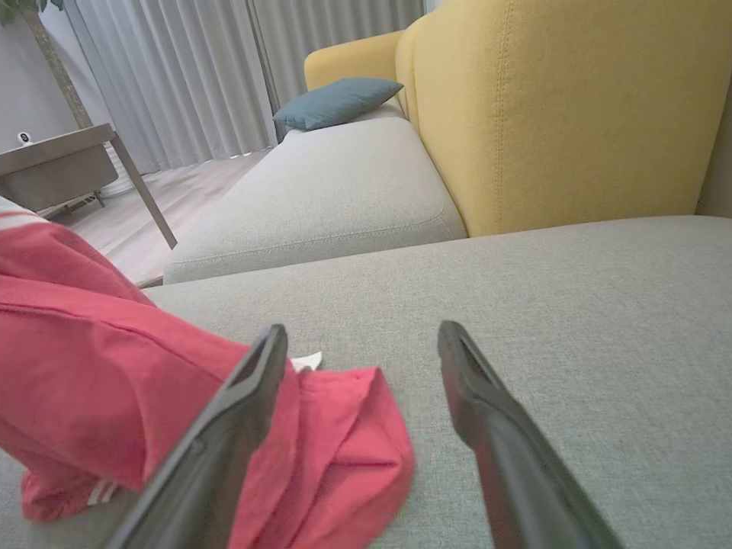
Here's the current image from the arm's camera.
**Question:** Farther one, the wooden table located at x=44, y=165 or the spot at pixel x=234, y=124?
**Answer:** the spot at pixel x=234, y=124

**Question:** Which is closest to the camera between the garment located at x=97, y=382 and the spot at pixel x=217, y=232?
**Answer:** the garment located at x=97, y=382

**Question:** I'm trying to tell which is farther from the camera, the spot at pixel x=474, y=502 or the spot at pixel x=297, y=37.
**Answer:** the spot at pixel x=297, y=37

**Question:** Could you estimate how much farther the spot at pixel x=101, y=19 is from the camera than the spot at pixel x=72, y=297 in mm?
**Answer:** 3085 mm

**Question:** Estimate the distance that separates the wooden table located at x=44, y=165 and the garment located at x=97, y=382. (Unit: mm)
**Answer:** 1091 mm

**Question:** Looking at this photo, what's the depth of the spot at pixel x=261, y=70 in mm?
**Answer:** 3466 mm

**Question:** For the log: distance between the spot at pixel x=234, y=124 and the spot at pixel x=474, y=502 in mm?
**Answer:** 4046 mm

